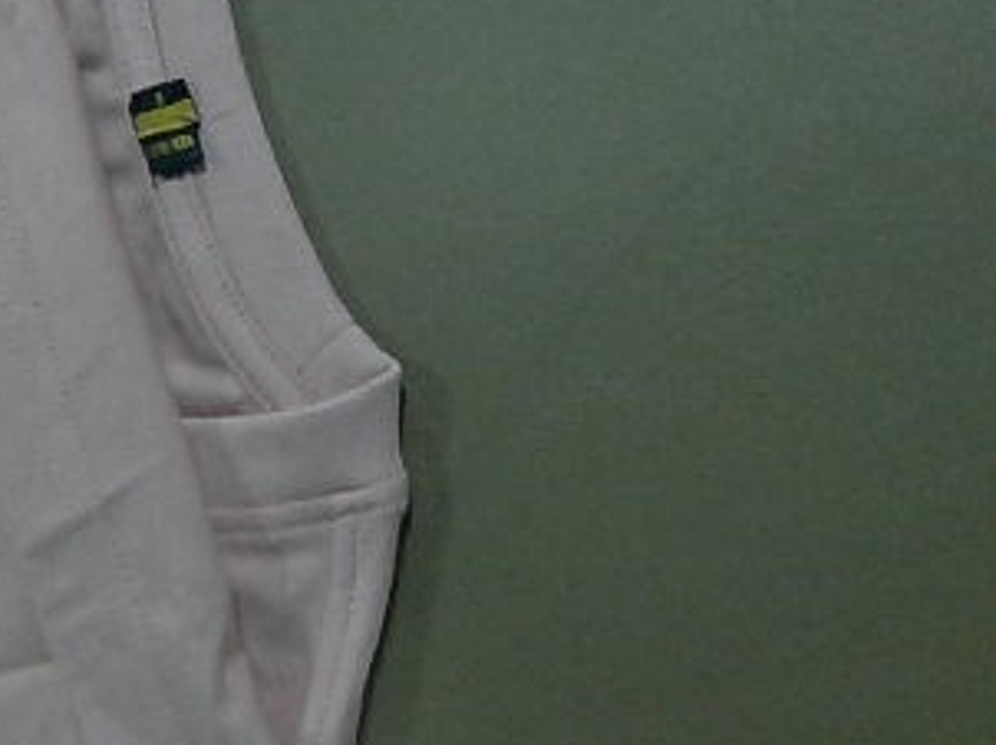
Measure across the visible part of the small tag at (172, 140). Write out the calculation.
Actual size ≈ 1.8 cm
Opposite edges: (154, 85), (183, 173)
Apparent size = √((183 - 154)² + (173 - 85)²) = 93 px
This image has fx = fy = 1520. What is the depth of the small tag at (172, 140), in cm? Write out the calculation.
Distance from the camera = focal length × actual size / apparent size = 1520 × 1.8 / 93 = 29.4 cm
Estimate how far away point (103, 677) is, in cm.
26.9
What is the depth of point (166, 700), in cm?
26.5
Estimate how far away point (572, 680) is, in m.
0.258
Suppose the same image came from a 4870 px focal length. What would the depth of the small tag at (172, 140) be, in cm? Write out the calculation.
Distance from the camera = focal length × actual size / apparent size = 4870 × 1.8 / 93 = 94.3 cm
